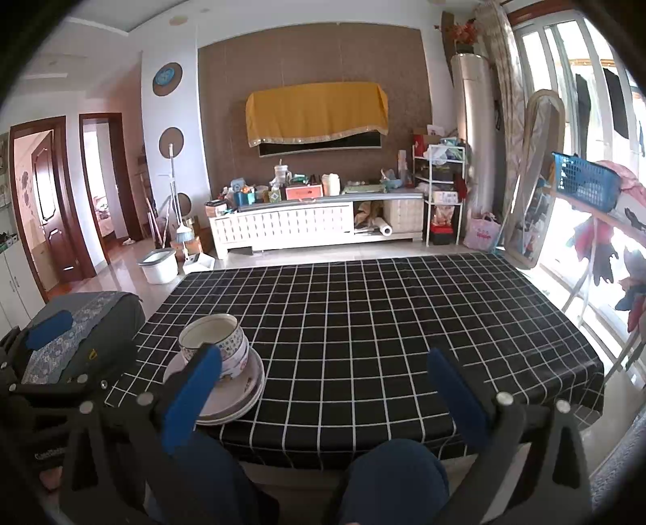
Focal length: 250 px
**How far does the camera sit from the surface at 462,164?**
Around 156 centimetres

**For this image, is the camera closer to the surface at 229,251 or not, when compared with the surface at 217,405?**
Nope

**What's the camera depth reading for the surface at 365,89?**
Around 159 centimetres

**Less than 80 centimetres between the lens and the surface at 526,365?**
Yep

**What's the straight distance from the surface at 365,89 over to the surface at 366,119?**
Around 28 centimetres

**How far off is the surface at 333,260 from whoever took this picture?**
Around 181 centimetres

